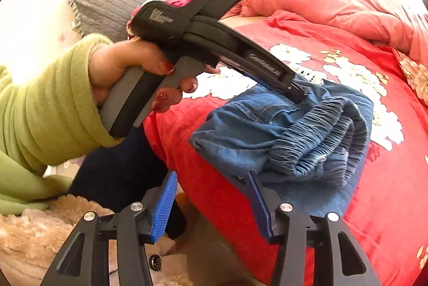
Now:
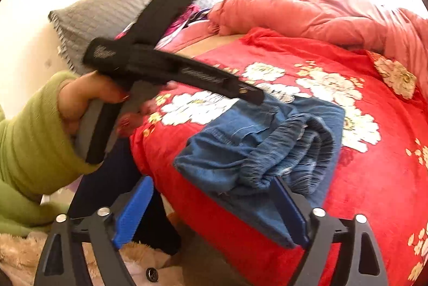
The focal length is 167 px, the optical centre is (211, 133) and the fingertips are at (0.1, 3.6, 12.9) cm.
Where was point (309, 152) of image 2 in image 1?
[342, 141]
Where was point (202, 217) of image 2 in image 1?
[216, 203]
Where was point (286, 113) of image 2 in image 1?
[319, 95]
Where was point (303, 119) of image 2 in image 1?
[342, 103]
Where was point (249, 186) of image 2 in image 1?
[280, 172]
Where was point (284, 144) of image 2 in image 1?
[321, 127]
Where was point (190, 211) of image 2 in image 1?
[203, 194]
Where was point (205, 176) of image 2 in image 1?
[228, 156]
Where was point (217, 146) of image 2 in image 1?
[244, 123]
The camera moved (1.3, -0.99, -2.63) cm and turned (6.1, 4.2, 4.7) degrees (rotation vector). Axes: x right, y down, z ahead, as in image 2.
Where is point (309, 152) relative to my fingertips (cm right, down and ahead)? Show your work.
In image 1: (342, 141)
Lens distortion: too large to triangulate
Estimated depth ≈ 17.0 cm
Right of the camera ≈ 11.4 cm
Down from the camera ≈ 2.3 cm
Offset = (right, down, depth) − fingertips = (11.4, 2.3, 17.0) − (0.1, 3.6, 12.9) = (11.3, -1.3, 4.1) cm
Would closing now pinch that exact spot? no
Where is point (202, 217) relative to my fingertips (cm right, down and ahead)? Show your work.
In image 1: (216, 203)
Lens distortion: small
Corrected for the turn = (216, 203) rotated by (-6.1, -4.2, -4.7) degrees = (210, 225)
Shift in x = 210 − 202 = 8 px, too small to triangulate
Estimated depth ≈ 20.5 cm
Right of the camera ≈ -1.1 cm
Down from the camera ≈ 11.4 cm
Offset = (right, down, depth) − fingertips = (-1.1, 11.4, 20.5) − (0.1, 3.6, 12.9) = (-1.2, 7.8, 7.6) cm
Would closing now pinch that exact spot? no
